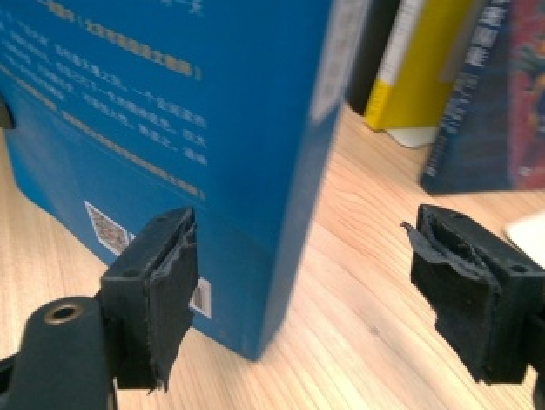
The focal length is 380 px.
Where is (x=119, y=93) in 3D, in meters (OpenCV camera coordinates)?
(-0.045, -0.033, 0.111)

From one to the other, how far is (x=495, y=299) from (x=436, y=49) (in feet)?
0.759

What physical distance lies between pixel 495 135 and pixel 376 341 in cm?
15.0

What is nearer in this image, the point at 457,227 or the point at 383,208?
the point at 457,227

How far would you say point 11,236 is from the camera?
0.197 meters

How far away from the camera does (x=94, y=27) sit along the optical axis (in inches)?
4.00

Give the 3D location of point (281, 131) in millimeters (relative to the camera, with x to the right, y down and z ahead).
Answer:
(2, -17, 86)

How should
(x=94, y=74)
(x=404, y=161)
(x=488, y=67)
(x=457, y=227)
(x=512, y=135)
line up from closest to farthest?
(x=457, y=227)
(x=94, y=74)
(x=488, y=67)
(x=512, y=135)
(x=404, y=161)

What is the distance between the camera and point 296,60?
0.245 ft

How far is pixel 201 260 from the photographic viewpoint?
0.447ft

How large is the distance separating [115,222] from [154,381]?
103 millimetres

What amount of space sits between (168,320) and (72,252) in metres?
0.144

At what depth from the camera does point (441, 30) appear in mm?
243

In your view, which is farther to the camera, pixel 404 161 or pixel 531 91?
pixel 404 161

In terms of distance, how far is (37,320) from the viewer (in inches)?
2.44

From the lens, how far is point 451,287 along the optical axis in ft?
0.261

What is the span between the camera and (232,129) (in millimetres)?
93

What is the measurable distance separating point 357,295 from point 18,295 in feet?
0.534

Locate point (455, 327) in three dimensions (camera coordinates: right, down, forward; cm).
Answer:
(3.9, 2.6, 8.1)

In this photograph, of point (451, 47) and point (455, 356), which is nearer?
point (455, 356)

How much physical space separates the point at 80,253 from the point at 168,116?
0.407 ft

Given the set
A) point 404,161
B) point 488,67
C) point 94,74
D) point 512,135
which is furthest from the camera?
point 404,161

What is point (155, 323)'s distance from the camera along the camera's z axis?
2.72 inches
